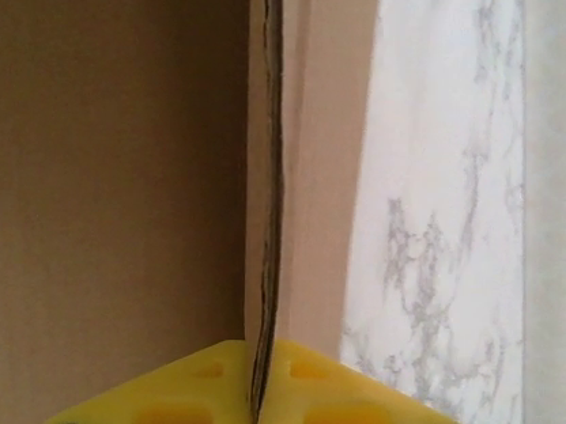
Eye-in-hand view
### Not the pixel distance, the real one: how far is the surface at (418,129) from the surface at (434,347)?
7 in.

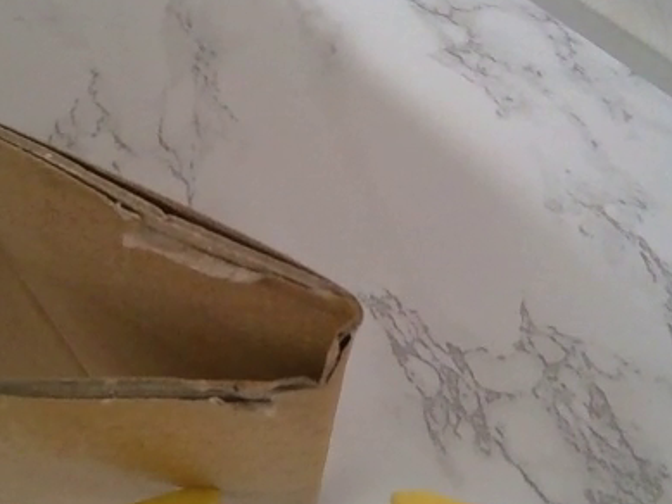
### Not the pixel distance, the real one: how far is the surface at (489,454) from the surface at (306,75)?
7 in.

